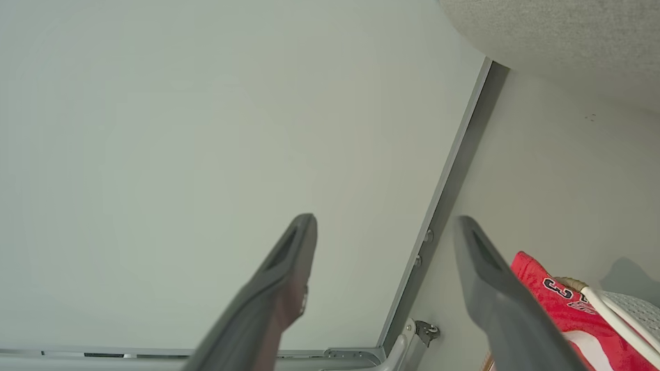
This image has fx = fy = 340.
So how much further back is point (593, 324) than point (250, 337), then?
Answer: 255 mm
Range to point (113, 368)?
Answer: 836 mm
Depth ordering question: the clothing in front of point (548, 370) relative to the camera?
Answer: no
